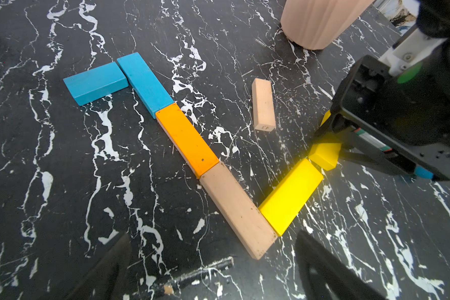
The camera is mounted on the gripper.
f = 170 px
> What's the sideways correction so the jaws line up with the tan block at column 252, row 229?
Right 3.8 cm
> Distance the end effector must still advance to draw level with the tan block at column 252, row 229?
4.9 cm
> Depth estimate for the yellow block at column 283, row 204, please.
17.8 cm
> How far must I translate sideways so my jaws align with the teal head plank at column 156, row 99?
Left 6.8 cm
